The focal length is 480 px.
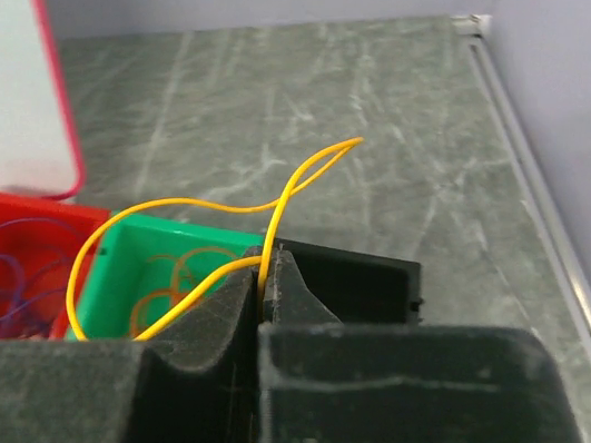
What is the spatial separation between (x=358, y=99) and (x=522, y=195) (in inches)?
7.79

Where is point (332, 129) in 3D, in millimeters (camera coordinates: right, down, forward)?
(39, -99, 514)

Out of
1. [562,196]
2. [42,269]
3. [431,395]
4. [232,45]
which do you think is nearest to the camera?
[431,395]

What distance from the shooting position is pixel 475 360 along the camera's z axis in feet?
0.108

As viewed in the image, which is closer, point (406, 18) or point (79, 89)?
point (79, 89)

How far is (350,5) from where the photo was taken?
0.570m

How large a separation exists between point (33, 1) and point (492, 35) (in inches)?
20.58

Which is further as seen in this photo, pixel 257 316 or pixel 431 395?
pixel 257 316

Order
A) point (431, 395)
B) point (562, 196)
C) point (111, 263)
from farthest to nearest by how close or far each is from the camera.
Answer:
1. point (562, 196)
2. point (111, 263)
3. point (431, 395)

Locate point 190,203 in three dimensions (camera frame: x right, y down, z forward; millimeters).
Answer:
(-98, -18, 450)

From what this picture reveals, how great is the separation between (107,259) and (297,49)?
34.1 centimetres

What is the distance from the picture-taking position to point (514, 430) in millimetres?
30

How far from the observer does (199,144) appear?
0.499m

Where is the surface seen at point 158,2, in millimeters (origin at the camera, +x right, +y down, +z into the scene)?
(-155, -247, 532)

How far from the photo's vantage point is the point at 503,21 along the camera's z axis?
58.3cm

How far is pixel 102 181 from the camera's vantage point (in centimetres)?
47.4

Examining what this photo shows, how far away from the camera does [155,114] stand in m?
0.513

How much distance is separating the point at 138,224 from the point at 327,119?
0.802ft

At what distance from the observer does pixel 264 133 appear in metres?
0.508

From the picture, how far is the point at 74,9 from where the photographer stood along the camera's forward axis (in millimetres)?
525

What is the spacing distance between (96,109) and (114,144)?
0.052 m

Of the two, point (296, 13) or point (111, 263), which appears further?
point (296, 13)

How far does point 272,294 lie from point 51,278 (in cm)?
38.7
